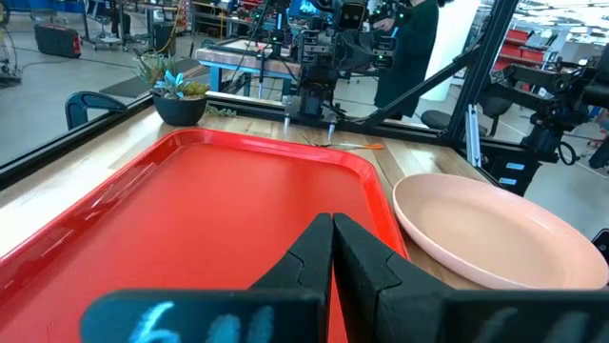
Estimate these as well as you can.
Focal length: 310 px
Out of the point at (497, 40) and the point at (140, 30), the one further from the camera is the point at (140, 30).
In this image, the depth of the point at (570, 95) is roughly 74 cm.
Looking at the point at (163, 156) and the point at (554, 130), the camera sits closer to the point at (163, 156).
